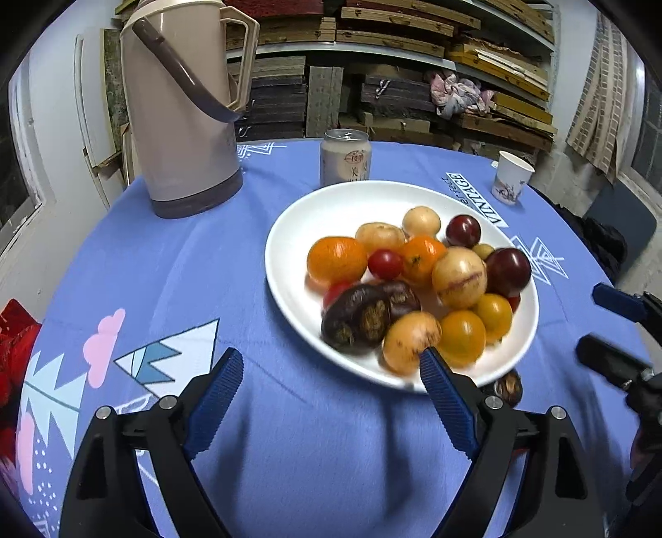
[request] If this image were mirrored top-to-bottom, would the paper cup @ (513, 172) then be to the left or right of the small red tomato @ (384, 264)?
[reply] Right
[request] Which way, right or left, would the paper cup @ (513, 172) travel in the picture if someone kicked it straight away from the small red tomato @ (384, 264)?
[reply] Right
